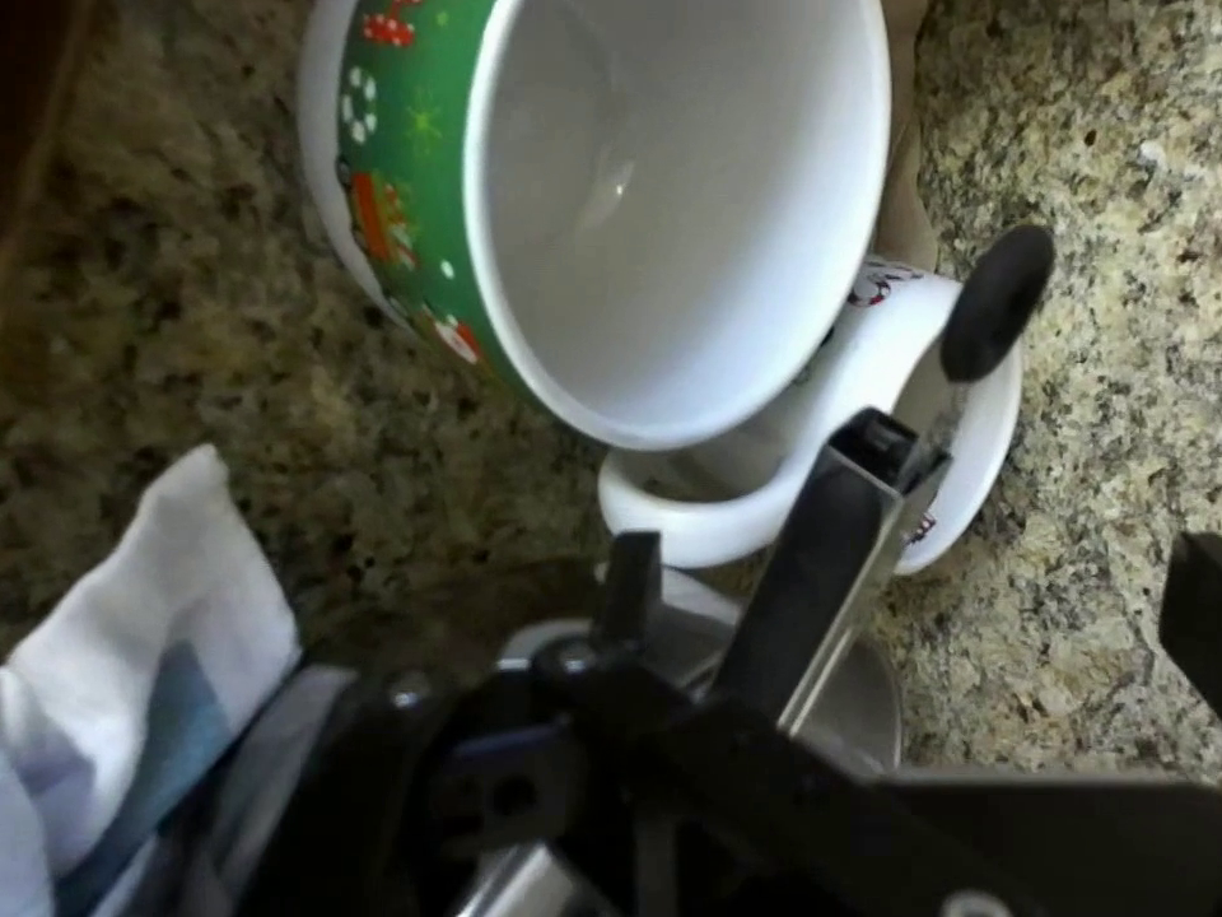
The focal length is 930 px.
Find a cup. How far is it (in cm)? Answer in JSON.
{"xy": [595, 163], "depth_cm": 25.3}
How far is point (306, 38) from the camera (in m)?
0.18
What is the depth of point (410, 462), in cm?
25.6
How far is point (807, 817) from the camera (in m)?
0.08
